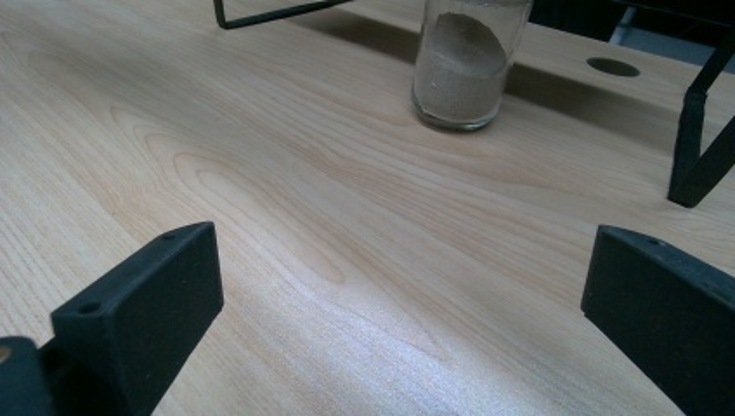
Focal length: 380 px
Query: From this vantage point, how far off is the spot at pixel (451, 357)? [mm]
Result: 116mm
Query: From this vantage point, how far off is the spot at pixel (427, 262)? [mm]
Result: 144mm
Query: From this vantage point, how far off is the spot at pixel (614, 330)? [mm]
Result: 81mm
Query: From this vantage point, how far off is the spot at pixel (380, 260)? [mm]
Result: 143mm
Query: From this vantage point, how far off is the spot at pixel (468, 179)? [mm]
Result: 188mm
